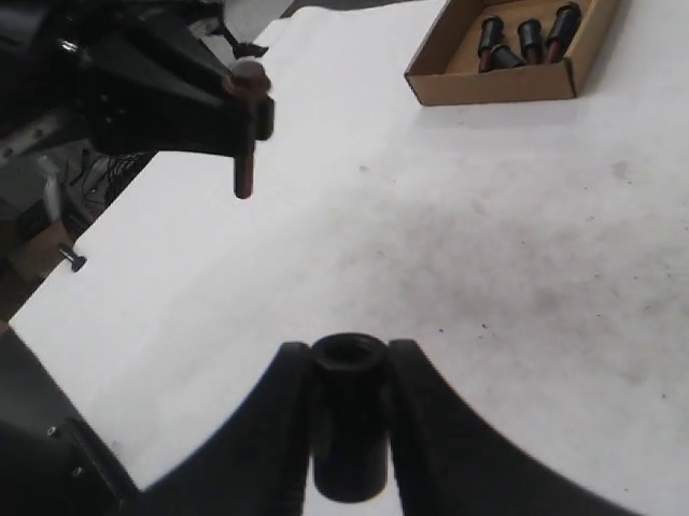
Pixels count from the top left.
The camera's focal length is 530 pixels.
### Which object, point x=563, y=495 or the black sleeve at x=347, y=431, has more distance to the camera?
The black sleeve at x=347, y=431.

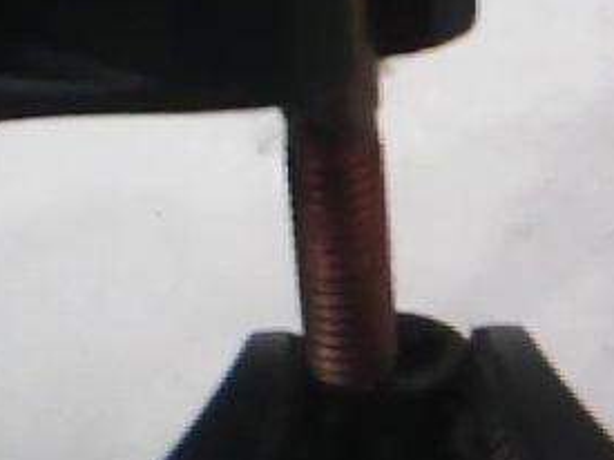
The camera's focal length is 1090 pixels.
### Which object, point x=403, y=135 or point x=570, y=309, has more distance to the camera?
Point x=403, y=135.

